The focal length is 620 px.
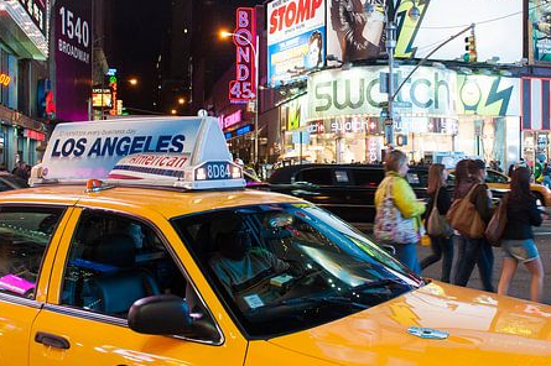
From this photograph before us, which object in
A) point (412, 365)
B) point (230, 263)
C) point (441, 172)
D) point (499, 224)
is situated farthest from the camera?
point (441, 172)

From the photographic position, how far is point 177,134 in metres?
4.13

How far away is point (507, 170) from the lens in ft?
106

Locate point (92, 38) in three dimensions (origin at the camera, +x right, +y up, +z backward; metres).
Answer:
(-19.34, 15.27, -65.69)

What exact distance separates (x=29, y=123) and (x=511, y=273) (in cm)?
3958

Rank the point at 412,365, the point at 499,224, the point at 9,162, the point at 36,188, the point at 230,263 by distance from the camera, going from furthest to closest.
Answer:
the point at 9,162 > the point at 499,224 > the point at 36,188 > the point at 230,263 > the point at 412,365

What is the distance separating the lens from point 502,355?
7.78 feet

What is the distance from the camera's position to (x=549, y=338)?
8.62ft

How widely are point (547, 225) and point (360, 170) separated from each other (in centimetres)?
629

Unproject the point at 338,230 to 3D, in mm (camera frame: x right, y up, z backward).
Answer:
(379, -284, -3720)

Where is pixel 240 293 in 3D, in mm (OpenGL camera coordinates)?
(-155, -501, -2843)

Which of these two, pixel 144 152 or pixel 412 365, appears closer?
pixel 412 365

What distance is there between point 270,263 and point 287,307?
1.76 feet

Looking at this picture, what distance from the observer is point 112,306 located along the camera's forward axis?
9.94ft

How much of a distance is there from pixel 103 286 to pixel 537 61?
113 ft

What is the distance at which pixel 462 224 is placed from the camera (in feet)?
23.8

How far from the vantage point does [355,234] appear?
151 inches

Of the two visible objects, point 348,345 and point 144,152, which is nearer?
point 348,345

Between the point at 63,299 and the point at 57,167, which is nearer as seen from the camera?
the point at 63,299

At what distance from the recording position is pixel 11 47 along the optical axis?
35.5 m

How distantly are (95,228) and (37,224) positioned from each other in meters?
0.42

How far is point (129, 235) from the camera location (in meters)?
3.30

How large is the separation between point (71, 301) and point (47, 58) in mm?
45526
